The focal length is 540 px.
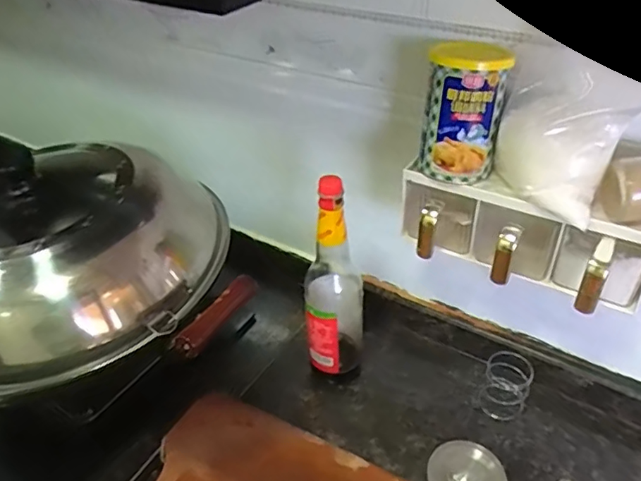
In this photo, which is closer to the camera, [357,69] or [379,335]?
[357,69]

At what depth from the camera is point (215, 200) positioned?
681 mm

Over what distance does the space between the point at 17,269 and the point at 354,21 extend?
0.432m

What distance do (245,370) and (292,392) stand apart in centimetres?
7.0

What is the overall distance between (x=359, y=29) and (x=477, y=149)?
20.0 cm

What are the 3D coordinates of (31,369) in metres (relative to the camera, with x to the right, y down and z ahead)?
(-0.275, 0.122, 0.513)

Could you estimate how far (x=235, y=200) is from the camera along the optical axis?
1.091 metres

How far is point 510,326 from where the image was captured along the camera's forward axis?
696 mm

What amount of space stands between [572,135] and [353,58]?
274mm

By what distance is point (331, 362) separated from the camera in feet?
2.177

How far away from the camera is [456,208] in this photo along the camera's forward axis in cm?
54.0

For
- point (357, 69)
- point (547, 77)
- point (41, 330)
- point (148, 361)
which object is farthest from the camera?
point (148, 361)

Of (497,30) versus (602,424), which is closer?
(497,30)

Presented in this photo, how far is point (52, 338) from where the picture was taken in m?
0.544

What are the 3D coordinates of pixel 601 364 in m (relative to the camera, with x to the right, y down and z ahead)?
(0.338, 0.149, 0.645)

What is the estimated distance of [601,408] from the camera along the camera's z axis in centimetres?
65.2

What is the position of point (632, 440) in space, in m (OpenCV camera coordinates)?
(0.374, 0.240, 0.643)

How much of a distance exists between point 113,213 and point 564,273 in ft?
1.501

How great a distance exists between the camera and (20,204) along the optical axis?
1.871 feet

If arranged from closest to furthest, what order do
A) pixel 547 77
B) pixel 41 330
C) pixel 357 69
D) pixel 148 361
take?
pixel 547 77
pixel 41 330
pixel 357 69
pixel 148 361

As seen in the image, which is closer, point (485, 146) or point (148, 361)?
point (485, 146)

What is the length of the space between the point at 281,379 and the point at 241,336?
84 mm

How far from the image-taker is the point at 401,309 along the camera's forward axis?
30.55 inches
